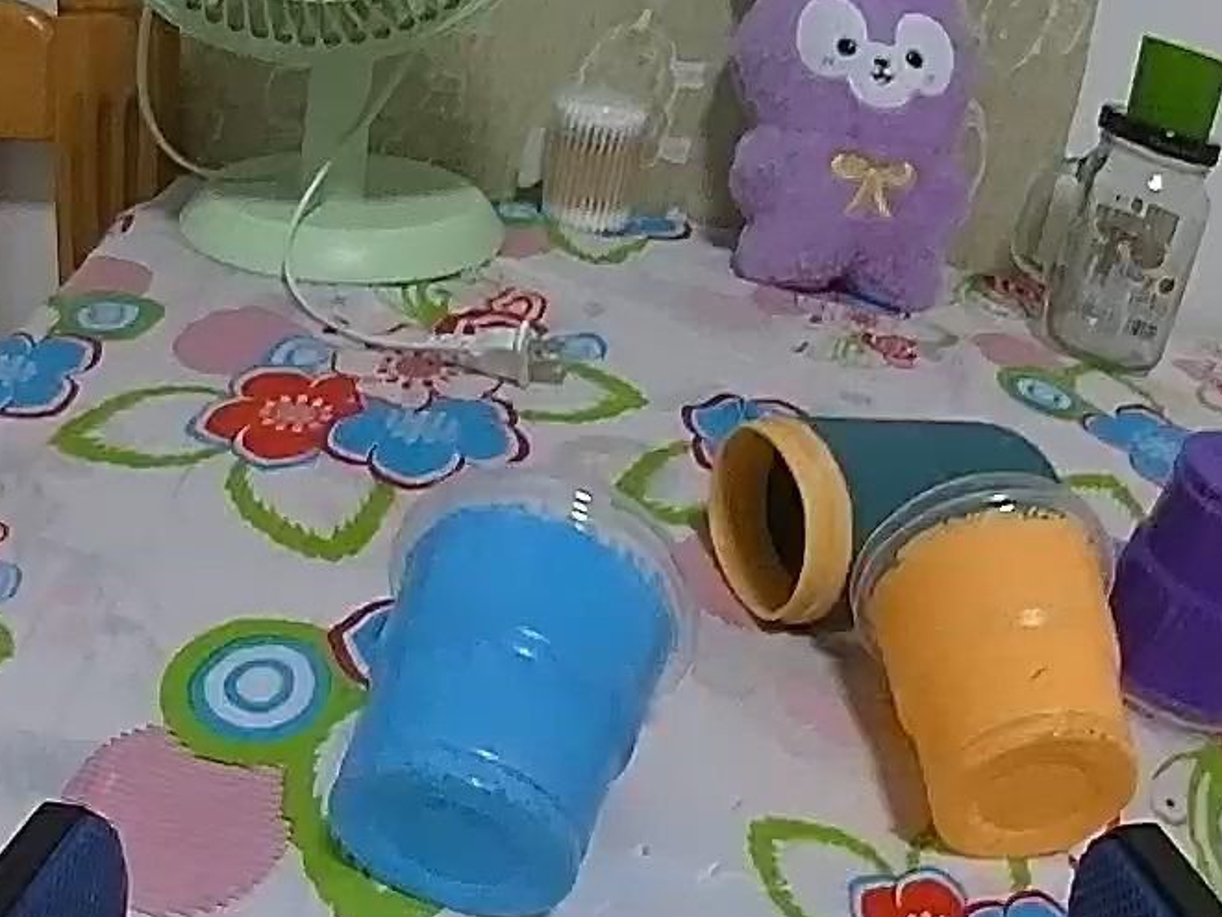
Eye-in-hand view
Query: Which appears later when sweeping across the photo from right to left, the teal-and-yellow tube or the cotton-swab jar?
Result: the cotton-swab jar
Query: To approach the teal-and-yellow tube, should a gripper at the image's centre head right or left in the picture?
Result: right
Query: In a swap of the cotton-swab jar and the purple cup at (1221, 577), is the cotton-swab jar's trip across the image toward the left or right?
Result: right
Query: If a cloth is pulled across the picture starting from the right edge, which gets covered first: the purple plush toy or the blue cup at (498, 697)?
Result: the purple plush toy
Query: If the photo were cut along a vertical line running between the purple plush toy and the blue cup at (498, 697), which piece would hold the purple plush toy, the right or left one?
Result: right
